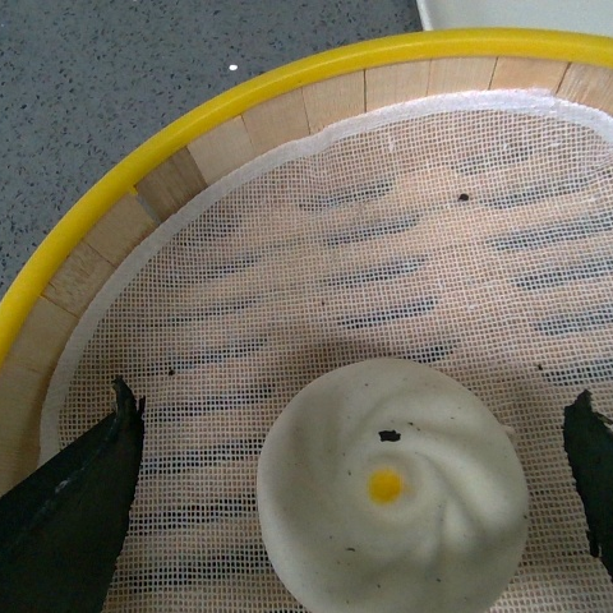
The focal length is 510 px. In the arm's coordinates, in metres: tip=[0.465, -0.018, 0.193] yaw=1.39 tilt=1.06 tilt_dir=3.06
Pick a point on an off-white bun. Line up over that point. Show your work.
Off-white bun: pixel (439, 548)
Spot straight below the gripper: (346, 421)
Error right in the picture ≈ 0.016 m
Error up in the picture ≈ -0.022 m
Picture right, in the arm's axes = (cos(yaw), sin(yaw)) = (cos(1.39), sin(1.39)) = (0.180, 0.984)
Picture up, in the arm's axes = (-sin(yaw), cos(yaw)) = (-0.984, 0.180)
Move = error right × picture right + error up × picture up = 0.016 × (0.180, 0.984) + (-0.022) × (-0.984, 0.180) = (0.025, 0.012) m
Target = tip + move = (0.465, -0.018) + (0.025, 0.012) = (0.490, -0.006) m
Distance to move = √(0.025² + 0.012²) = 0.028 m
Lined up to begin with (within 0.02 m)? 0.028 ≥ 0.02, so no
